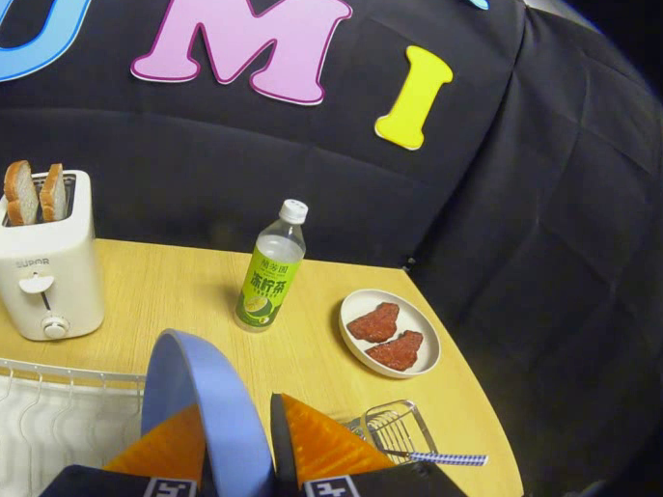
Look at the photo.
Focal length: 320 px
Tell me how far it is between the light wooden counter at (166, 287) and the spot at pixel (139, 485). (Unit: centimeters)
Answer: 43.0 cm
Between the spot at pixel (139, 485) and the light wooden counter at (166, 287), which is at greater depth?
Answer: The light wooden counter at (166, 287)
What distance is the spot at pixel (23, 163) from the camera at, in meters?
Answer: 0.218 m
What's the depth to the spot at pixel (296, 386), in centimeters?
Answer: 36.4 cm
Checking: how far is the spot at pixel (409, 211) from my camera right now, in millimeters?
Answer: 860 mm
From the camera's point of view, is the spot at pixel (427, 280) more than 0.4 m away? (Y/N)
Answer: Y
